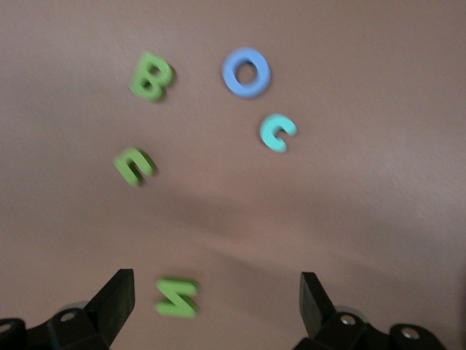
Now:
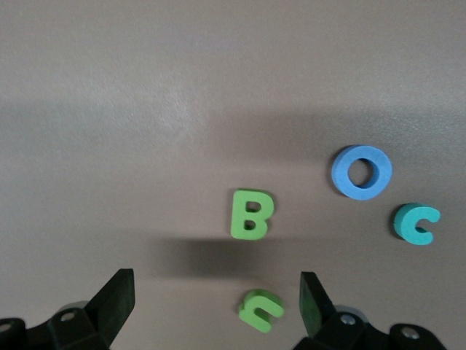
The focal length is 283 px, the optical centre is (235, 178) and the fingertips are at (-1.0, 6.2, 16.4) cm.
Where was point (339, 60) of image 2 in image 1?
out of view
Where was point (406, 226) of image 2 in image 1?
[268, 133]
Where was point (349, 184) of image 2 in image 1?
[236, 82]
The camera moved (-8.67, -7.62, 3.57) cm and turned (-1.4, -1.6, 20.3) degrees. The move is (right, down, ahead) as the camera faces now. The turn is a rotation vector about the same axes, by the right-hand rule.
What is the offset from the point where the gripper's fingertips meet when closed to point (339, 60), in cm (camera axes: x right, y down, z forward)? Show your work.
In image 1: out of view, so can't triangulate
Depth ≈ 16.2 cm
Right of the camera = (x − centre x) × depth ÷ focal length = (339 − 235) × 16.2 ÷ 283 = 6.0 cm
Down from the camera = (y − centre y) × depth ÷ focal length = (60 − 178) × 16.2 ÷ 283 = -6.8 cm
Offset = (right, down, depth) − fingertips = (6.0, -6.8, 16.2) − (-1.0, 6.2, 16.4) = (7.0, -13.0, -0.2) cm
Between the fingers? no
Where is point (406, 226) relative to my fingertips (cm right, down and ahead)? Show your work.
In image 1: (268, 133)
Lens distortion: small
Without the rotation = (268, 133) rotated by (1.4, 1.6, -20.3) degrees = (257, 116)
Disparity in x = 257 − 406 = -149 px
Pixels from centre = 257 − 235 = 22 px
Depth = (focal length × move right − pixels from centre × move ahead) ÷ disparity = (283 × (-8.67) − 22 × 3.57) ÷ (-149) = (-2453.61 − 78.54) ÷ (-149) = -2532.15 ÷ (-149) = 17.0 cm
Right of the camera = (x − centre x) × depth ÷ focal length = (406 − 235) × 17.0 ÷ 283 = 10.3 cm
Down from the camera = (y − centre y) × depth ÷ focal length = (226 − 178) × 17.0 ÷ 283 = 2.9 cm
Offset = (right, down, depth) − fingertips = (10.3, 2.9, 17.0) − (-1.0, 6.2, 16.4) = (11.3, -3.3, 0.6) cm
Between the fingers? no
